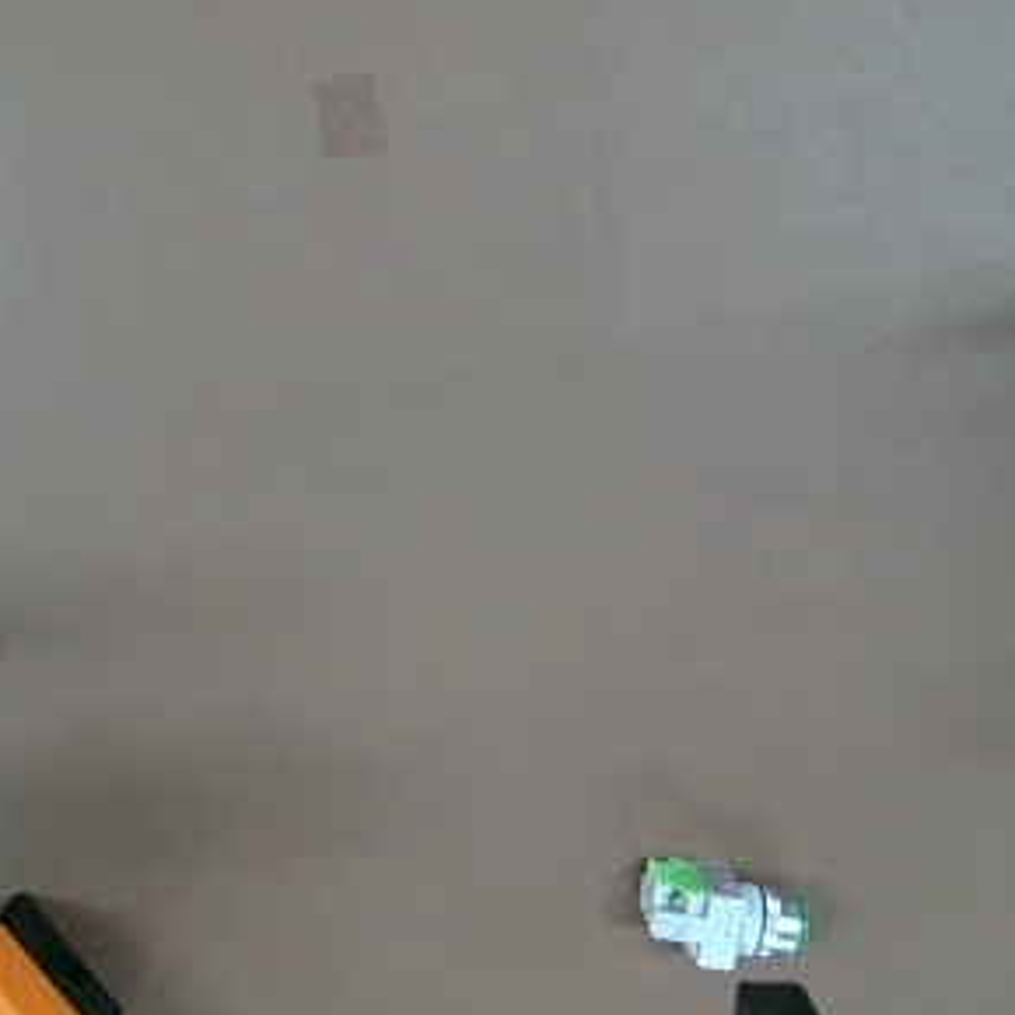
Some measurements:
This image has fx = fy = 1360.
If the photo were flipped horizontally, which side would the green-capped switch be on, right or left?
A) right
B) left
B) left

With the camera held level facing north, which way from centre lies the green-capped switch, east or west?
A) west
B) east
B) east

